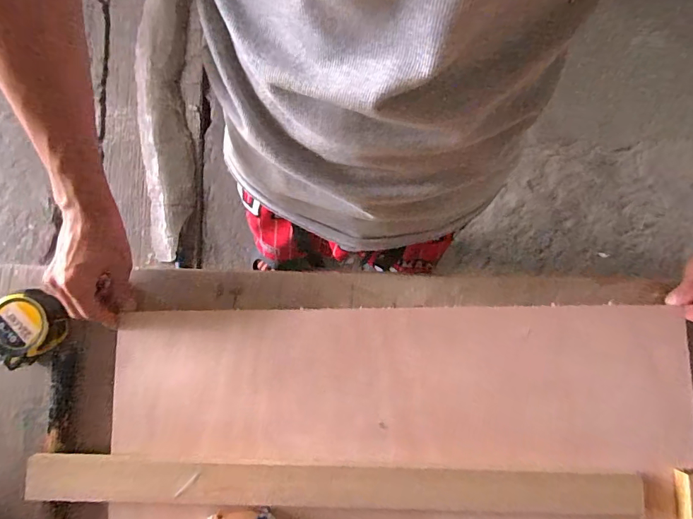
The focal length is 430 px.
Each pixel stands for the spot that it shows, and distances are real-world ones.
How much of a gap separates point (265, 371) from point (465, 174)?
279mm

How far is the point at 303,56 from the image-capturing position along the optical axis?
273mm

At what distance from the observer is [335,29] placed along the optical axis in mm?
241

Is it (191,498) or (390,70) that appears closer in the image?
(390,70)

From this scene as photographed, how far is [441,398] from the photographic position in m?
0.456

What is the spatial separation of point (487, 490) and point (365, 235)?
281 millimetres

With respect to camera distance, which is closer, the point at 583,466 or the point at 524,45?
the point at 524,45

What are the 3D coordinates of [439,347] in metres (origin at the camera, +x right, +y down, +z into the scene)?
(0.099, 0.094, 0.467)

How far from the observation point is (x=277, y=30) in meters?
0.270

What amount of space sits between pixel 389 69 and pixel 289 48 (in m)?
0.070

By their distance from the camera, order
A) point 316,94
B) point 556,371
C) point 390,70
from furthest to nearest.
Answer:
point 556,371 > point 316,94 > point 390,70

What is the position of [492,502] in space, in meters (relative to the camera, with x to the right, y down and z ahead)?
(0.143, 0.240, 0.438)

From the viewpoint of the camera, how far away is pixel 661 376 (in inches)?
18.77

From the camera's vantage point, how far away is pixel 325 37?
248 mm

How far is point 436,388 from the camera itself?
1.502 ft

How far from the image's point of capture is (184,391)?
45.1 cm

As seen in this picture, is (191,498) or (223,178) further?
(223,178)

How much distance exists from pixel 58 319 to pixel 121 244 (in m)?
0.108

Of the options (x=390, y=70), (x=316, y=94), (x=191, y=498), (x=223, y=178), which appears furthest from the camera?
(x=223, y=178)

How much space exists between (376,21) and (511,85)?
11.0cm

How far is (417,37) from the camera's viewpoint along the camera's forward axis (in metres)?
0.223

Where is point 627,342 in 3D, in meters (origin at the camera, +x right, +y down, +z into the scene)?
(0.304, 0.089, 0.480)

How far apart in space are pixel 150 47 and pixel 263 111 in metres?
1.280
